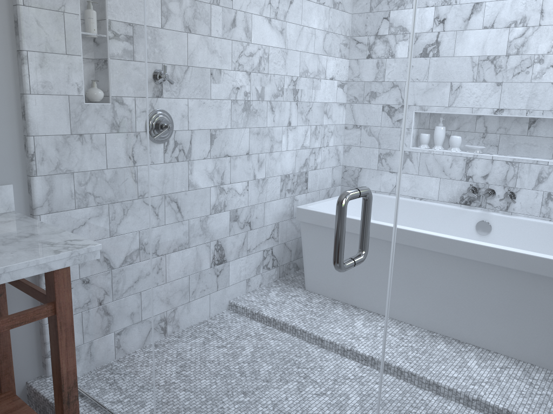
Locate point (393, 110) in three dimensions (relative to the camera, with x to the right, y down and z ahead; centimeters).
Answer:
(123, -101, 502)

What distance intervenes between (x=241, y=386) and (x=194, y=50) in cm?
299

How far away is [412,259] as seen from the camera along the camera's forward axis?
3.90m

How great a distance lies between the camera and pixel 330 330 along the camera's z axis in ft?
11.7

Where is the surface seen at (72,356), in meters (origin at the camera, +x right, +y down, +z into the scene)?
(-0.67, 0.49, 1.56)

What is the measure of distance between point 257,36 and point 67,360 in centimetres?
388

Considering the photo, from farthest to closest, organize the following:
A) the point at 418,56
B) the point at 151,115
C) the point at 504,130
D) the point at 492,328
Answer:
1. the point at 418,56
2. the point at 504,130
3. the point at 151,115
4. the point at 492,328

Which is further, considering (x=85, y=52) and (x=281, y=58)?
(x=281, y=58)

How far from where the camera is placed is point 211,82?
174 inches

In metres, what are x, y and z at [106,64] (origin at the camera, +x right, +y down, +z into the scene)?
(-1.53, -1.28, 4.30)

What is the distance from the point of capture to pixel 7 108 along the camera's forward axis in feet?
6.06

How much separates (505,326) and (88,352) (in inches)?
128

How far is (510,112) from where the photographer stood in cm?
465

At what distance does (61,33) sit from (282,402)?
12.2 ft

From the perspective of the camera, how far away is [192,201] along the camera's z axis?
159 inches

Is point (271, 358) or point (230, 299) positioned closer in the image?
point (271, 358)

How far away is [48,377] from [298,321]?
1928 mm

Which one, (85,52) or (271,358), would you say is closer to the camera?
(271,358)

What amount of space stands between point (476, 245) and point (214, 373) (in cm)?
225

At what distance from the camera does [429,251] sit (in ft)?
12.8

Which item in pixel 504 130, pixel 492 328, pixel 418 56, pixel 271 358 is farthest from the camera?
pixel 418 56

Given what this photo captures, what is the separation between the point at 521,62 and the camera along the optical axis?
469 cm

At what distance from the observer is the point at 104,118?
4.15 m
